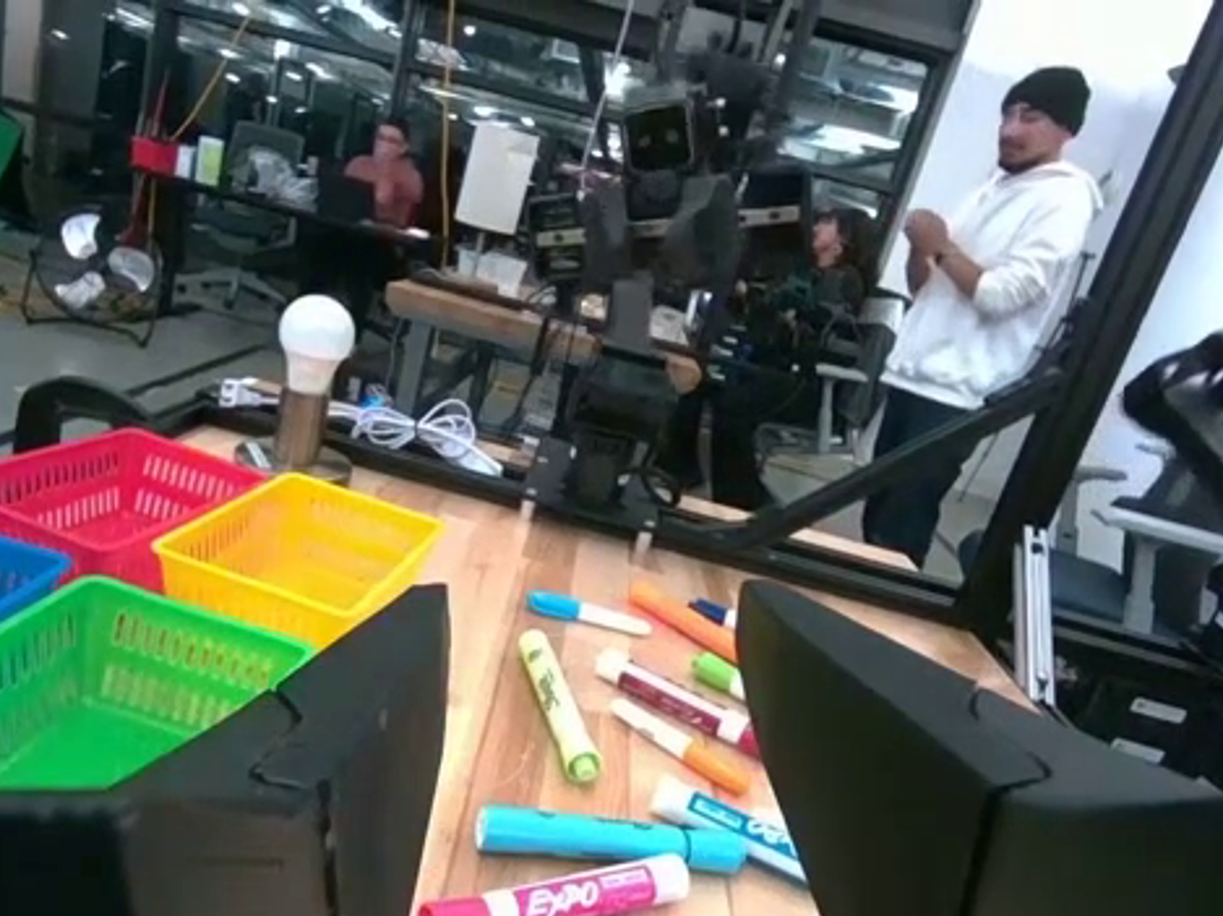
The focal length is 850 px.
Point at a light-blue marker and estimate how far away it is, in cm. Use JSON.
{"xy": [515, 831], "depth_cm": 35.5}
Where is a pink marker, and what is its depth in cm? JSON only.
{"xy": [637, 885], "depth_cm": 34.1}
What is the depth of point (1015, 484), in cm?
71.4
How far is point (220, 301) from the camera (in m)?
4.945
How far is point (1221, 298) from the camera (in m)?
2.917
